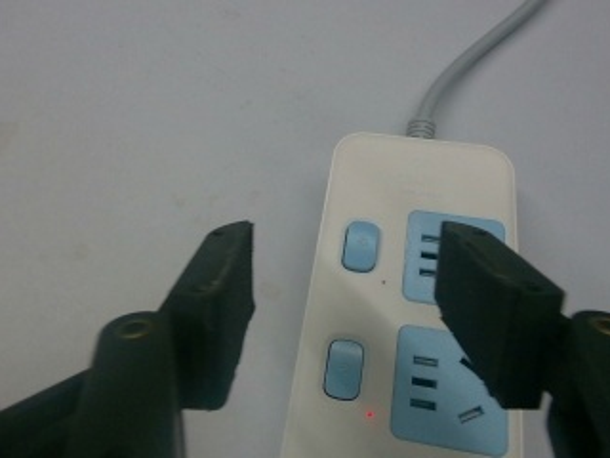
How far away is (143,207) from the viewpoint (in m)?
0.196

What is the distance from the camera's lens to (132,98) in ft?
0.736

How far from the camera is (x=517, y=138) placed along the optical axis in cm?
19.7

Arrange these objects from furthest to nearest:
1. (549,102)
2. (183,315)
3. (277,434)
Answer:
(549,102), (277,434), (183,315)

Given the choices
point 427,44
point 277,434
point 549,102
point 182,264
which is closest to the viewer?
point 277,434

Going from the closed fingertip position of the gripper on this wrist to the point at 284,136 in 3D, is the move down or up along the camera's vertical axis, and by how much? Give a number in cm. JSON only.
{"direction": "up", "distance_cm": 5.3}

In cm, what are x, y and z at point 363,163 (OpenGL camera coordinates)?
(2.3, 2.6, -16.4)

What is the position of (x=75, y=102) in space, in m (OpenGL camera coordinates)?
(-0.125, 0.069, -0.226)

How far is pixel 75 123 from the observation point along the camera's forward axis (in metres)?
0.220

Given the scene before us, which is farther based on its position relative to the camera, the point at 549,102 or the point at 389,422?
the point at 549,102

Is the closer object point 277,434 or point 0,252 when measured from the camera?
point 277,434

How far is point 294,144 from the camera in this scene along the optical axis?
0.205 metres

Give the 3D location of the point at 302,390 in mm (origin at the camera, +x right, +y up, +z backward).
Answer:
(-1, -51, -131)

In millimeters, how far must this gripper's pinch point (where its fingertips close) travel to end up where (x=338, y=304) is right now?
35

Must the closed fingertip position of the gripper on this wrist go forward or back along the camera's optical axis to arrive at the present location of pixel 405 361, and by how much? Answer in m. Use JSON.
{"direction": "forward", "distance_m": 0.019}

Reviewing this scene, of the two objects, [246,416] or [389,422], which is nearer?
[389,422]

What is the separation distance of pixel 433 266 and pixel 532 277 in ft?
0.231

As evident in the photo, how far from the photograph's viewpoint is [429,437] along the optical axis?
0.122 meters

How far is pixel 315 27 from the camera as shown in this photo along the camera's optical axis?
0.237 m

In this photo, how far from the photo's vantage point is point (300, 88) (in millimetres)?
219

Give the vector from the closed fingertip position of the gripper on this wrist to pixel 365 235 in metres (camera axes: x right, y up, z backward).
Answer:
(0.012, 0.004, -0.037)

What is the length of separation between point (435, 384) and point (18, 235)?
0.631 feet

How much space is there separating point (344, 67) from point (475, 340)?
179mm

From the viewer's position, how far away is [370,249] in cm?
14.7

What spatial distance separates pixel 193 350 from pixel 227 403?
100 millimetres

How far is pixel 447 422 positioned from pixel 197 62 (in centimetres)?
21.3

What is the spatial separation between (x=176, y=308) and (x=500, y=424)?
10.5 cm
